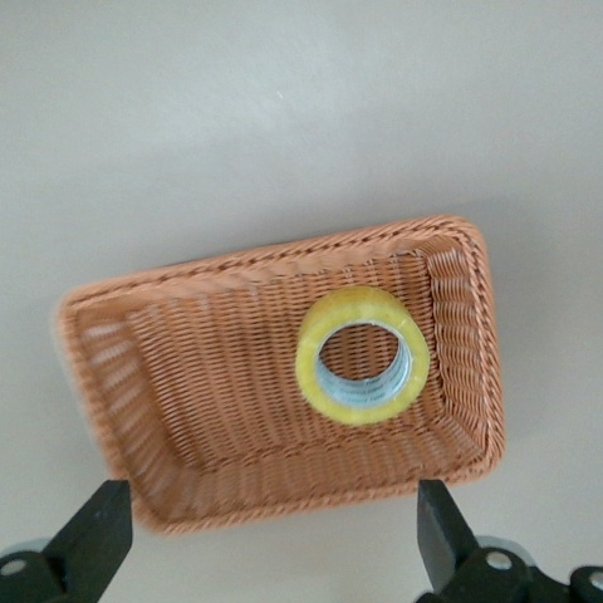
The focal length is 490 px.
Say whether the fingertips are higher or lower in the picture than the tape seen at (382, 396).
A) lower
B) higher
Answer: A
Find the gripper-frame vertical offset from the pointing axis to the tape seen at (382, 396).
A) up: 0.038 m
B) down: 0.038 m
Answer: B
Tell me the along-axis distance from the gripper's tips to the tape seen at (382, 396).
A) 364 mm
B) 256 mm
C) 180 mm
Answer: B
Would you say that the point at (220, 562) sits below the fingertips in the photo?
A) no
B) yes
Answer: B
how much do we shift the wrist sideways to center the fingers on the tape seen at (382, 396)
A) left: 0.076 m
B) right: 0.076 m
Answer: B
